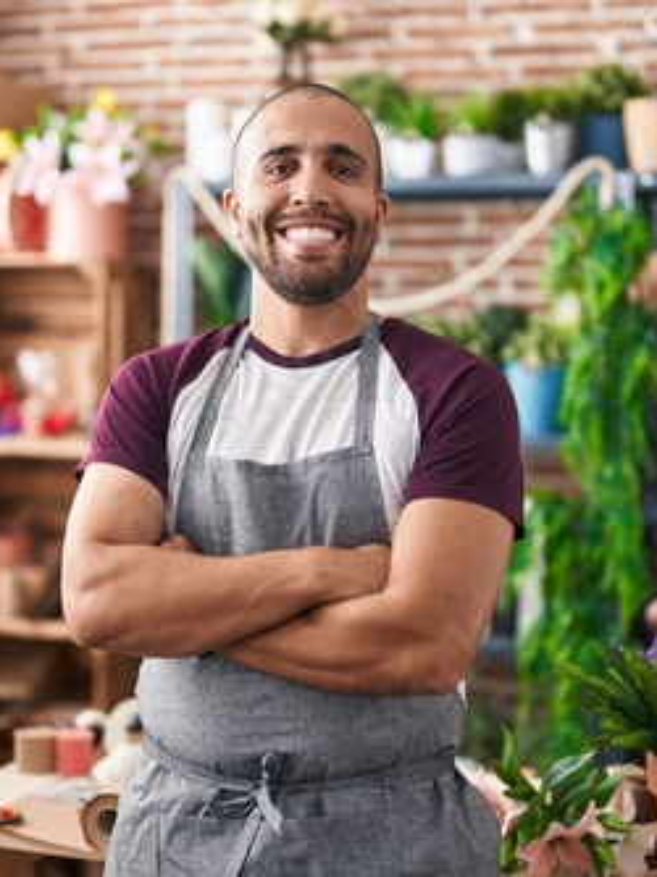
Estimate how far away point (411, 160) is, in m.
4.441
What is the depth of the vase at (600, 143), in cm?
433.2
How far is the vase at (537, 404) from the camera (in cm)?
433.6
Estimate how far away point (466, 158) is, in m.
4.379
